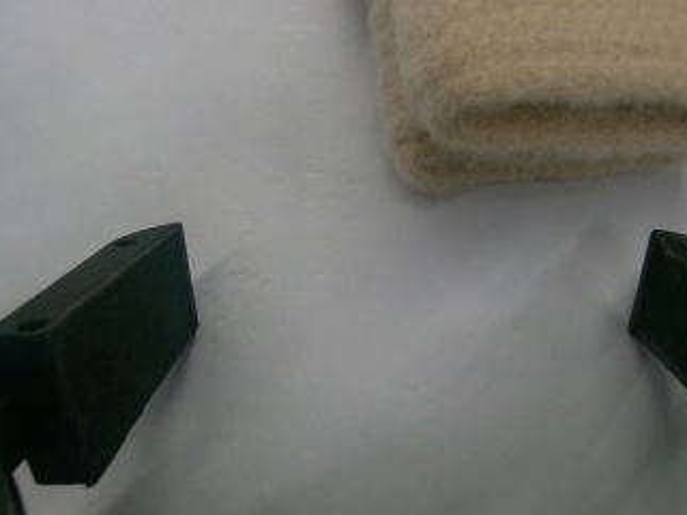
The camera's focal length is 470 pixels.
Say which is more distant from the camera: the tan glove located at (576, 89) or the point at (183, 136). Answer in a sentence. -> Between the tan glove located at (576, 89) and the point at (183, 136), the object deeper in the scene is the point at (183, 136).
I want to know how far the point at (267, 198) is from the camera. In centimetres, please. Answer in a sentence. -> From the lens, the point at (267, 198) is about 11.3 cm away.
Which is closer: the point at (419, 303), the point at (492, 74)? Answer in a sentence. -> Depth-wise, of the point at (419, 303) and the point at (492, 74), the nearer is the point at (492, 74).
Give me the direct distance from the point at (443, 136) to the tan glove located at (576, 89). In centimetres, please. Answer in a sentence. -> In the real scene, the point at (443, 136) and the tan glove located at (576, 89) are separated by 2.4 cm, point to point.
